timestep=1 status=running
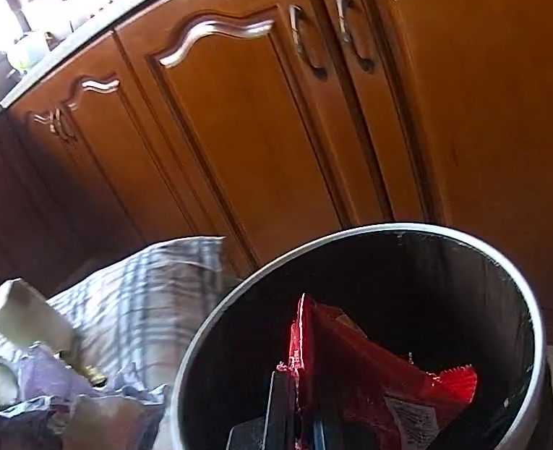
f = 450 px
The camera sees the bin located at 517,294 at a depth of 8.0 in.
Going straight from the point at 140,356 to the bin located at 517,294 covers 9.7 in.
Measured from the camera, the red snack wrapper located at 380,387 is 5.3 in away.
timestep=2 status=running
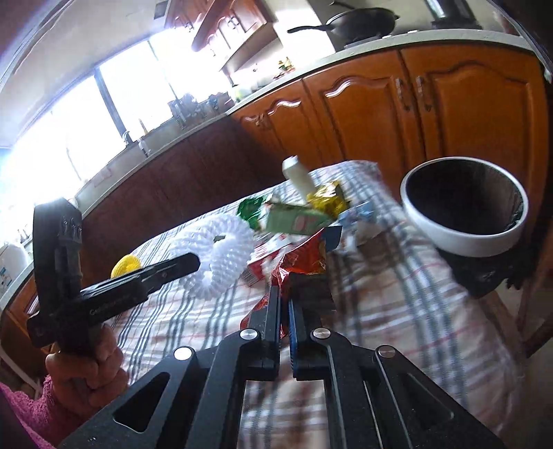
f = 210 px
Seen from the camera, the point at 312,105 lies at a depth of 31.3 in.
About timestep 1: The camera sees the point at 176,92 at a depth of 31.5 in.
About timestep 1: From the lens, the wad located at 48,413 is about 5.2 in away.
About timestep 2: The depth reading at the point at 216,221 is 7.3 in.
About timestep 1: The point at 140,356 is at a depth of 11.6 in.
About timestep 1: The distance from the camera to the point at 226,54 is 26.5 in.
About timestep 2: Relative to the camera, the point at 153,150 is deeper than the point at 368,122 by 34.6 in.
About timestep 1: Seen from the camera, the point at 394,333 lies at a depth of 12.4 in.
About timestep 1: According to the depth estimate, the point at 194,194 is 38.3 in from the camera.
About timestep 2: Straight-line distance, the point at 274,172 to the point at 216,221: 53.0 in.
